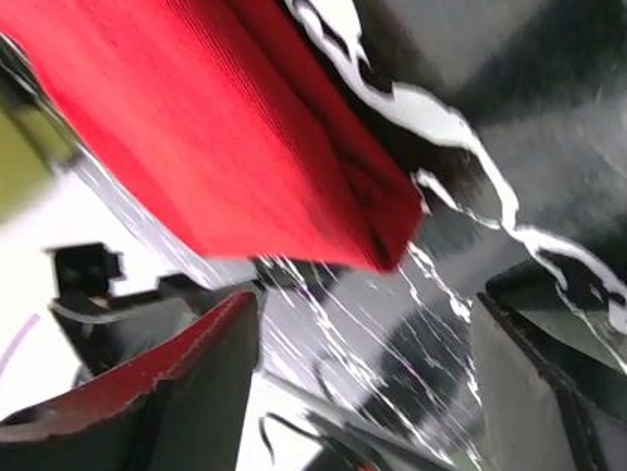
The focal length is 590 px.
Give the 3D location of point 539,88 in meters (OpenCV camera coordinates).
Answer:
(0.034, -0.022, 0.084)

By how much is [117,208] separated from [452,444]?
0.522 metres

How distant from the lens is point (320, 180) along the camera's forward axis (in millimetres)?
129

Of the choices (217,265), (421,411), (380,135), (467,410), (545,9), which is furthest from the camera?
(217,265)

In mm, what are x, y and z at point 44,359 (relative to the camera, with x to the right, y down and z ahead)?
(-347, 161, 791)

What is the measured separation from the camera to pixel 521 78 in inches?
3.38

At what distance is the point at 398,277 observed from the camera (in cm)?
18.0

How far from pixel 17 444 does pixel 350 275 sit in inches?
6.58

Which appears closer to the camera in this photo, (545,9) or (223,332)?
(545,9)

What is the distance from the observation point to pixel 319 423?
60.5 centimetres

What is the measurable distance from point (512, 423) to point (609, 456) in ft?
0.138

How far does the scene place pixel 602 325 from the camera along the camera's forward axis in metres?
0.114

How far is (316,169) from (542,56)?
5.8 centimetres

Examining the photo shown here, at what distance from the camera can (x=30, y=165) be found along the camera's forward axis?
593 millimetres

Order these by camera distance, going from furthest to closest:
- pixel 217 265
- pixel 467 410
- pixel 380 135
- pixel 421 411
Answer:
pixel 217 265 > pixel 421 411 > pixel 467 410 > pixel 380 135

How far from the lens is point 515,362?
0.321ft

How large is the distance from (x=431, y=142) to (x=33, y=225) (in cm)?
77.3

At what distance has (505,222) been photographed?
11.5cm

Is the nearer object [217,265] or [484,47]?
[484,47]

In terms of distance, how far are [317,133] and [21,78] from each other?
48.1 centimetres

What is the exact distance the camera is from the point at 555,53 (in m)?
0.078

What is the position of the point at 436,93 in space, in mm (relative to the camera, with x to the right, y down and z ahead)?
(22, -26, 104)

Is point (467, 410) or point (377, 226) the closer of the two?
point (377, 226)
